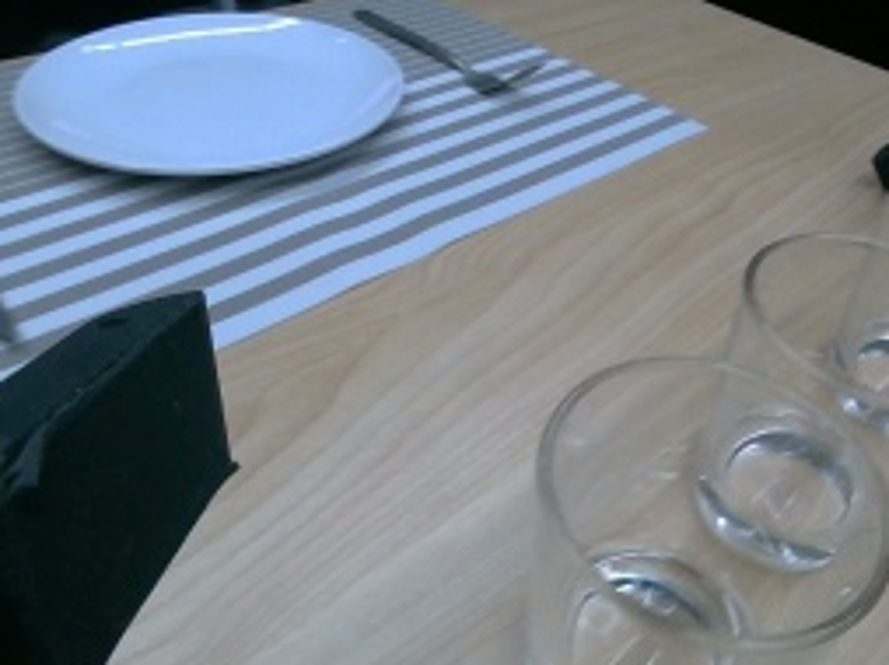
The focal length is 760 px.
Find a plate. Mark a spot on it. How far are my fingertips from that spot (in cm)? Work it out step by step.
Where the fingertips would meet: pixel (562, 317), depth ~ 10.8 cm
Plate: pixel (215, 92), depth ~ 43.9 cm
Forward = object depth - fingertip depth = 43.9 - 10.8 = 33.1 cm
Right of the fingertips ~ -18.7 cm
Down from the fingertips ~ -14.5 cm
Straight-line distance = sqrt(forward**2 + right**2 + down**2) = sqrt(33.1**2 + (-18.7)**2 + (-14.5)**2) = 40.7 cm
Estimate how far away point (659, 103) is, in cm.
50.0
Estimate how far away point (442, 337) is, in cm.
30.9
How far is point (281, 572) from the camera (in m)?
0.226
